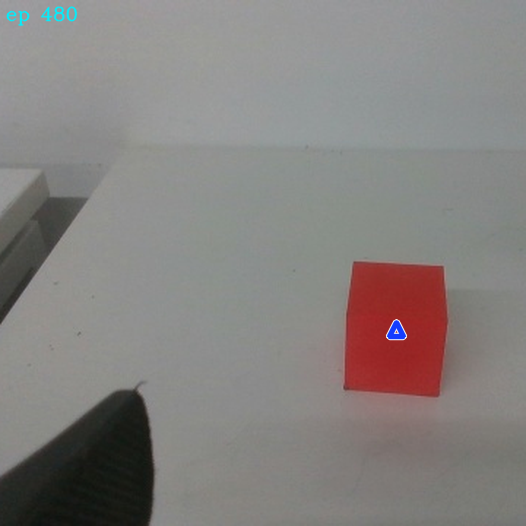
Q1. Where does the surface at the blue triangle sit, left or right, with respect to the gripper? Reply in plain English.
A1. To center on the surface at the blue triangle, the arm must translate right.

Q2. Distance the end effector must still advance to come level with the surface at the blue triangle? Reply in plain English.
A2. The approach-axis offset between the TCP and the surface at the blue triangle is 19.5 centimeters.

